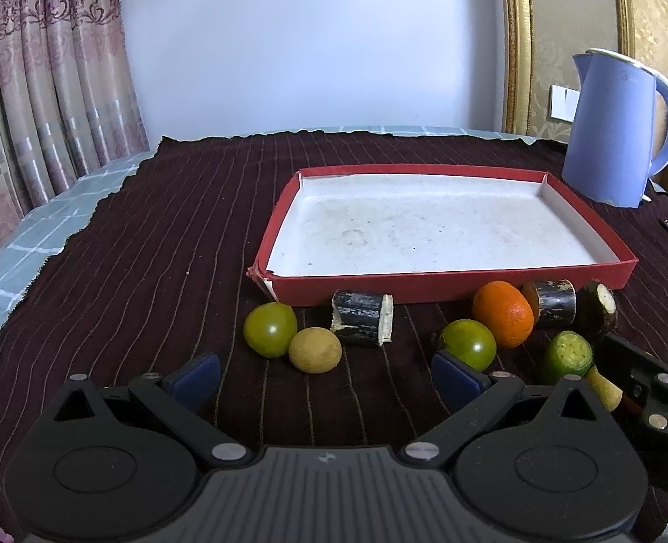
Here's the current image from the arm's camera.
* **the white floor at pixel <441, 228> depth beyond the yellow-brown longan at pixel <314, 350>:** 13.0 cm
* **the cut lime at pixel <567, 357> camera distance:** 15.1 cm
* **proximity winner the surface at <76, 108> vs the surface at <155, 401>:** the surface at <155, 401>
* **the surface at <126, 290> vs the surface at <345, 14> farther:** the surface at <345, 14>
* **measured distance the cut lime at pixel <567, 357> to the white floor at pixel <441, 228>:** 18.3 cm
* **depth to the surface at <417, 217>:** 32.4 cm
